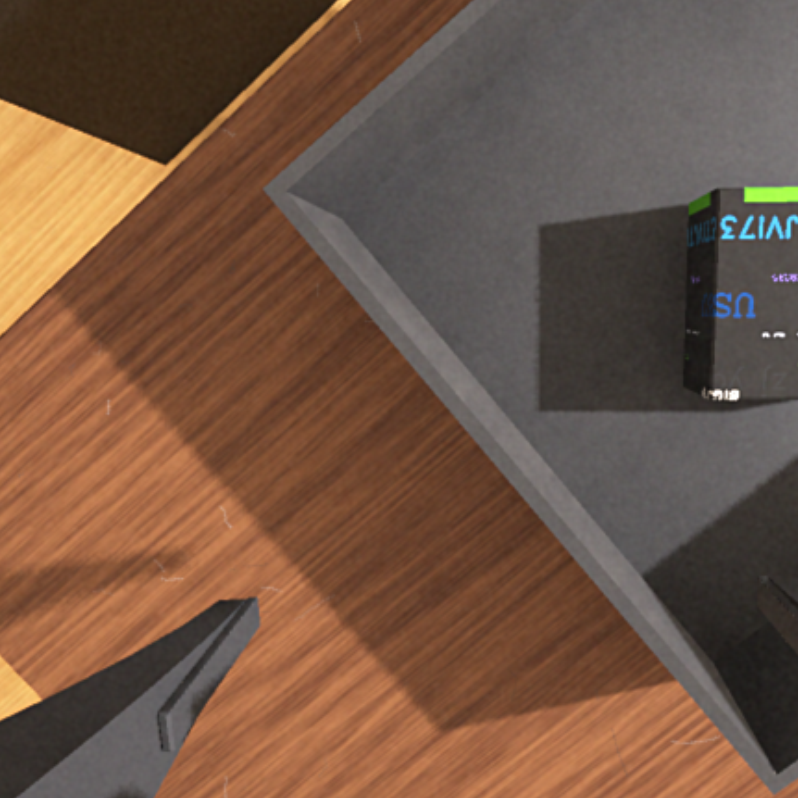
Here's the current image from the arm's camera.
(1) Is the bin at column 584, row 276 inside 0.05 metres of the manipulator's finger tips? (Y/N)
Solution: N
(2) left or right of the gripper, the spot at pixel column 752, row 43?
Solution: Going by the photo, right.
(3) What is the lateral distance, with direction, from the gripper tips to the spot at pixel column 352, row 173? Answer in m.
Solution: About 0.043 metres to the left, I think.
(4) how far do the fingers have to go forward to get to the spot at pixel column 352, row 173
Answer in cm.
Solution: 6.9 centimetres more.
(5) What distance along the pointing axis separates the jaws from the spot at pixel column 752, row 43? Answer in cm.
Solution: About 9.7 centimetres.
